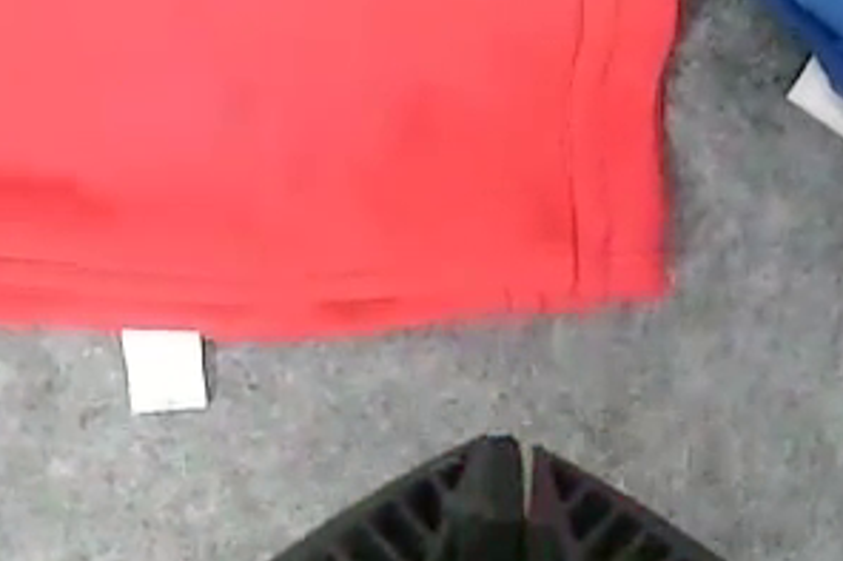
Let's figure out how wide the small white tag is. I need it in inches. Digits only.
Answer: 0.6
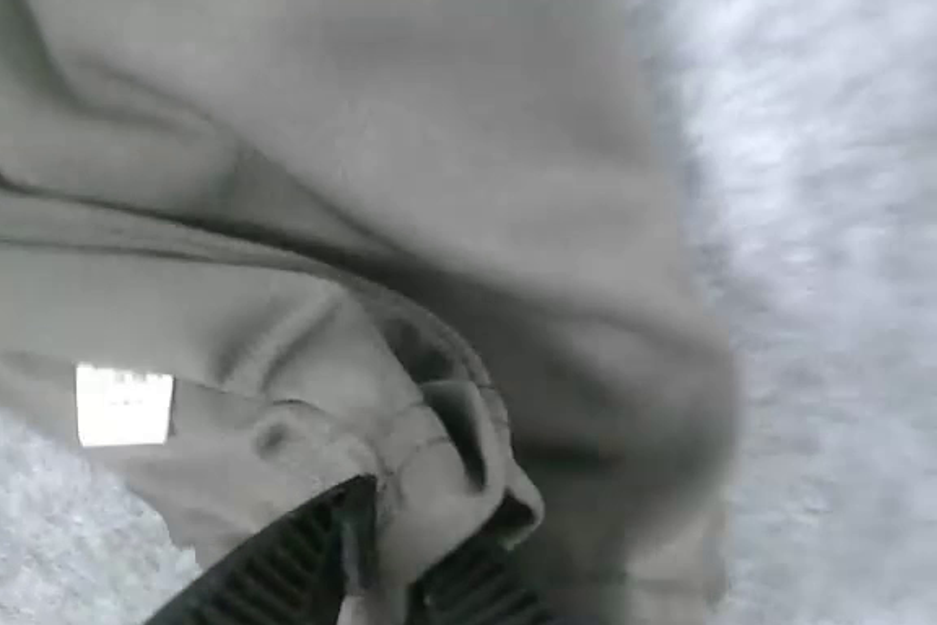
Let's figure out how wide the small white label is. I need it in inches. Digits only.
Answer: 0.8
